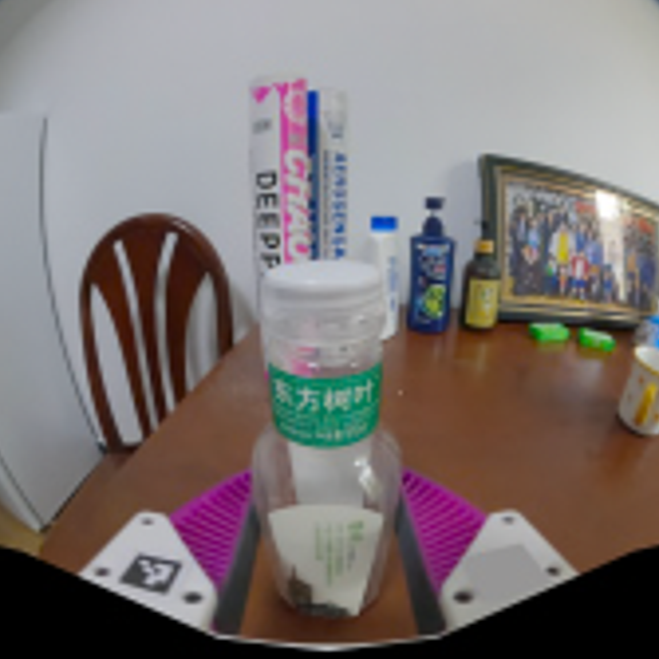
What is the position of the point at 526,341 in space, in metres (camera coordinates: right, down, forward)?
(0.361, 0.020, 0.558)

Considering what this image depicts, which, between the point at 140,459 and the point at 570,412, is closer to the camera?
the point at 140,459

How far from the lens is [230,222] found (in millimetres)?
733

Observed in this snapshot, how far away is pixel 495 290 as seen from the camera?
1.854 ft

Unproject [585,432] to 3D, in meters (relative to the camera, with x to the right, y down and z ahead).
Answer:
(0.300, 0.118, 0.304)

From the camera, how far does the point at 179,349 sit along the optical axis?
714 mm

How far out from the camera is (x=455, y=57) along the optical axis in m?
0.54

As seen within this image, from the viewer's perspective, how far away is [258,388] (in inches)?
16.70

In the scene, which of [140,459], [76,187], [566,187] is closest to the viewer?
[140,459]

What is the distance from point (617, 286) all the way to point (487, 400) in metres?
0.56

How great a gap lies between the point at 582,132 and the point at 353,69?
0.56 m

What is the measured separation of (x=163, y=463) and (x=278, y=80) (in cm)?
41.9

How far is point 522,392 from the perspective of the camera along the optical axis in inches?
15.68

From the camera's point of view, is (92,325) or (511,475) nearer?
(511,475)

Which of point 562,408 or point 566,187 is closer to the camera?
point 562,408

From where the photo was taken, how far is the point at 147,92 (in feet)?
2.04

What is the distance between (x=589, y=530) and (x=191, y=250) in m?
0.75

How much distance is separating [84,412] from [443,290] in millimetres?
1245

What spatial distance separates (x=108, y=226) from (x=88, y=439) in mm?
805

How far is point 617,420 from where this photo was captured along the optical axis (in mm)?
311

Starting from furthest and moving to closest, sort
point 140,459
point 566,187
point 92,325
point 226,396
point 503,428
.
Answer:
point 92,325 → point 566,187 → point 226,396 → point 503,428 → point 140,459

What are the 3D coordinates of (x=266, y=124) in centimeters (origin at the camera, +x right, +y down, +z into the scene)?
(-6.9, -22.5, 32.5)

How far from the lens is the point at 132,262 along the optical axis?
0.66m
